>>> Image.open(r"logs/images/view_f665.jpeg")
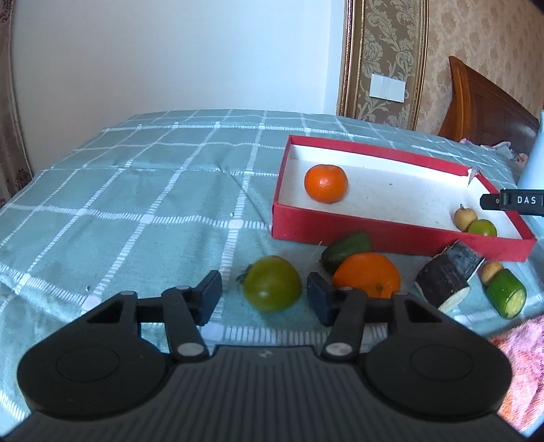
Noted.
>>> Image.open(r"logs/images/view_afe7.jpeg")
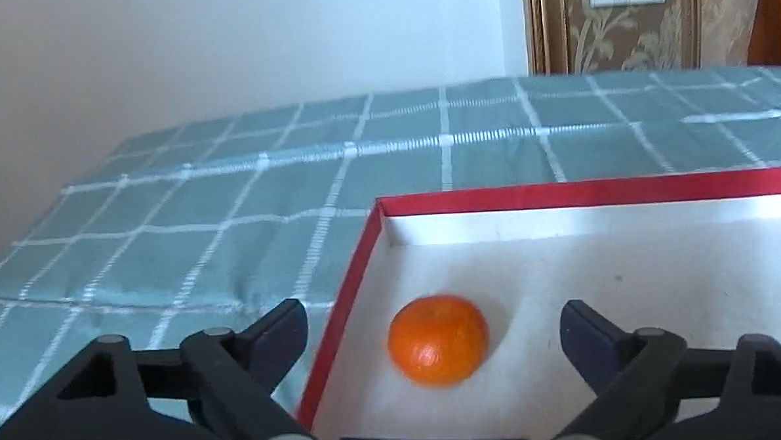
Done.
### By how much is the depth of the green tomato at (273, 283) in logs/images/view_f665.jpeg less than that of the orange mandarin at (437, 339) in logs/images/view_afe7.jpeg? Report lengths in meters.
0.057

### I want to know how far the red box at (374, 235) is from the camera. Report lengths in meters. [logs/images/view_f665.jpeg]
0.187

